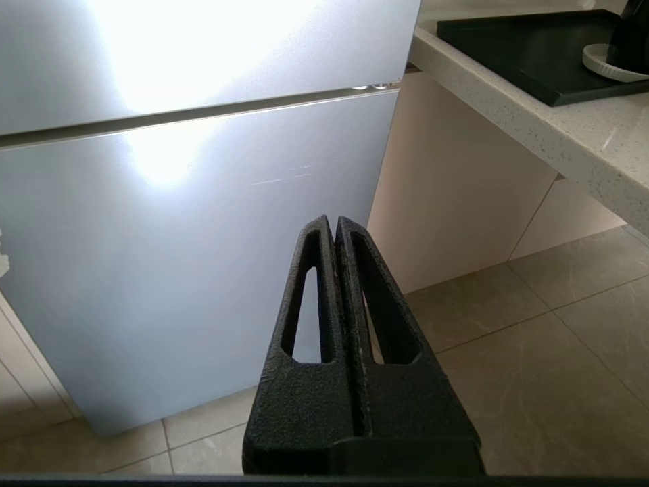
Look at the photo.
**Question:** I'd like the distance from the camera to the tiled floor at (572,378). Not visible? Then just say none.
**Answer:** About 124.2 centimeters.

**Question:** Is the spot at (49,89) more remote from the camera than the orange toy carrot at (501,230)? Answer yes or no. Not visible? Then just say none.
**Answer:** none

